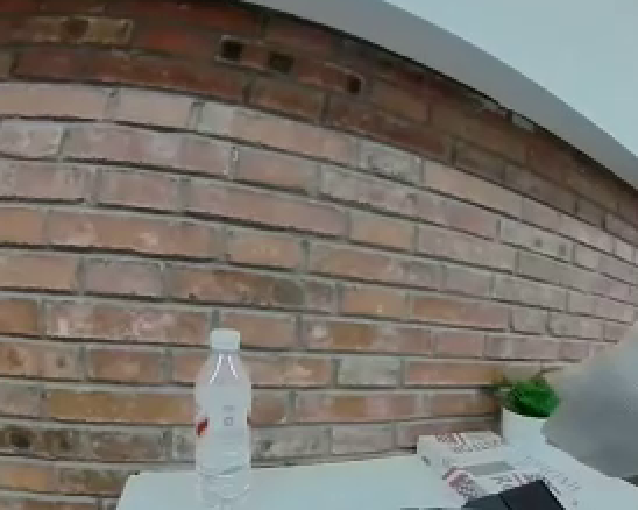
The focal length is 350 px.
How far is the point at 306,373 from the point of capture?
1.741 ft

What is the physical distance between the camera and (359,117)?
58.6 cm

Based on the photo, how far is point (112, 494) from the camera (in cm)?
44.3

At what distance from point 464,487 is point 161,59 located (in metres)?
0.781

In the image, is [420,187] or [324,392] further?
[420,187]

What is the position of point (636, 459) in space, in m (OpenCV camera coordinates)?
(0.180, 0.112, 0.125)

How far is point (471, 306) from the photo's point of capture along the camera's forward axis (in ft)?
2.012

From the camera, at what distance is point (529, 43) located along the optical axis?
0.513 m

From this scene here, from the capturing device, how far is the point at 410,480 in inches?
18.33

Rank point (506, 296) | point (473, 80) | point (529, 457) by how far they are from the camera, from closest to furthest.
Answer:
point (529, 457)
point (473, 80)
point (506, 296)

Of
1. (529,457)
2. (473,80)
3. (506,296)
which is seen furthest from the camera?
(506,296)

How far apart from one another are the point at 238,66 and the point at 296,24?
0.406 feet

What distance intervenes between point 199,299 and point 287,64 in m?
0.382

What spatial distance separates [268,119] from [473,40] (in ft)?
1.072

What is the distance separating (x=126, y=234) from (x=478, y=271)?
0.581 metres

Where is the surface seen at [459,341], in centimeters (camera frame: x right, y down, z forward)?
(25.8, 15.5, 60.1)

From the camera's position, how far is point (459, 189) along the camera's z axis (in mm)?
625

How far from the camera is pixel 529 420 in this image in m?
0.516

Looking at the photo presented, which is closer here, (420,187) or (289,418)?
(289,418)

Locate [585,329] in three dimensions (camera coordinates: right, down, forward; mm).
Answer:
(657, 162, 699)

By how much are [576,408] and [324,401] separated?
0.427 metres

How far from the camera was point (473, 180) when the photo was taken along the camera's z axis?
63.4 centimetres

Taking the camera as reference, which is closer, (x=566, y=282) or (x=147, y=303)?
(x=147, y=303)
